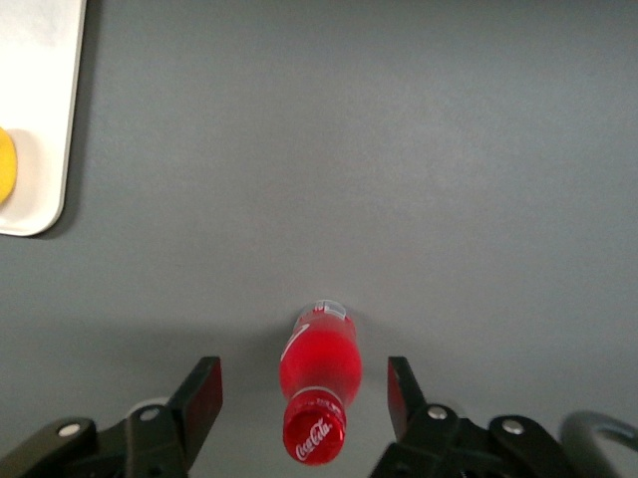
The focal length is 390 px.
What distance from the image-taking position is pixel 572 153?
1.111 ft

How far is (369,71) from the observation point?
0.339 m

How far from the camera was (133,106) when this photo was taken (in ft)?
1.114

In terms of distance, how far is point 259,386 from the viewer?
1.116 feet

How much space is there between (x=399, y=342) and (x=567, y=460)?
0.855ft

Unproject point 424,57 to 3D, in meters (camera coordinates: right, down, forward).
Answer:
(0.089, -0.162, 0.339)

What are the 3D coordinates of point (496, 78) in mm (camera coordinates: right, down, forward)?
(154, -144, 339)

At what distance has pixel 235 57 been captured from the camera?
0.339 metres

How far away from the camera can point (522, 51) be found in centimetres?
33.9

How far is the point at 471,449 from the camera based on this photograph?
0.307ft

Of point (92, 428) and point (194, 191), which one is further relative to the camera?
point (194, 191)

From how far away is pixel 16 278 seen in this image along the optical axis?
34.1 cm

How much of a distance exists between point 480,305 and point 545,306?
2.29 inches

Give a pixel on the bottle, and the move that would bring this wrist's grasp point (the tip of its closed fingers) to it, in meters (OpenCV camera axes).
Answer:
(322,384), offset (0.009, 0.018, 0.034)

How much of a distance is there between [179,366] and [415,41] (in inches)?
14.08

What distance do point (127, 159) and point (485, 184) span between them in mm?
319

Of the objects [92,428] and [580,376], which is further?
[580,376]
